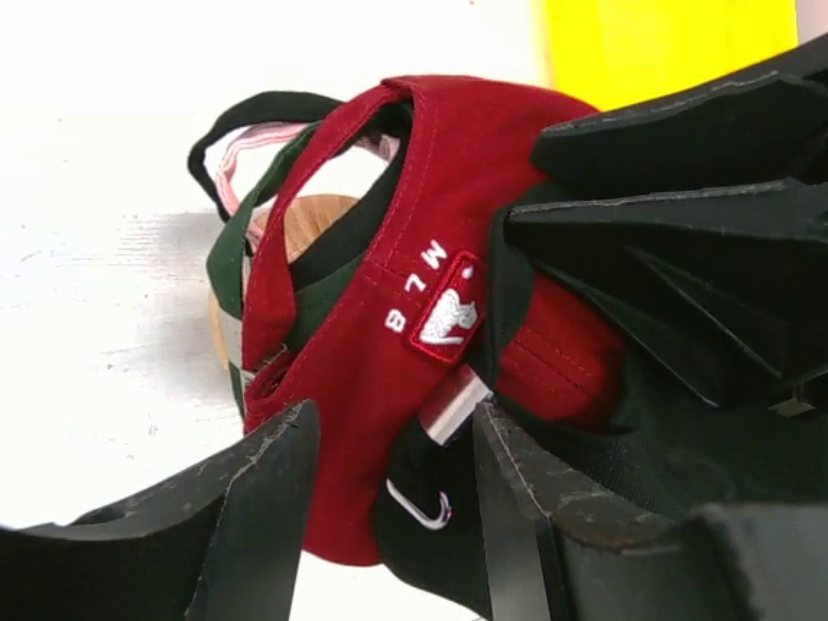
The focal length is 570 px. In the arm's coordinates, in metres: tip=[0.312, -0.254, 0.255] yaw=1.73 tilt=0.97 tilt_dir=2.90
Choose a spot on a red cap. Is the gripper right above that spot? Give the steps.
Red cap: at (403, 324)
Spot straight below the gripper: (374, 410)
Offset right in the image: about 0.004 m
Offset up in the image: about 0.025 m
Image right, in the arm's axes = (cos(yaw), sin(yaw)) = (cos(1.73), sin(1.73)) = (-0.159, 0.987)
Image up, in the arm's axes = (-sin(yaw), cos(yaw)) = (-0.987, -0.159)
Move = offset right * image right + offset up * image up = 0.004 * (-0.159, 0.987) + 0.025 * (-0.987, -0.159) = (-0.025, 0.000) m
New position = tip + move = (0.312, -0.254) + (-0.025, 0.000) = (0.287, -0.254) m
Distance to move = sqrt((-0.025)^2 + 0.000^2) = 0.025 m
Lined up (within 0.02 m)? 0.025 >= 0.02, so no
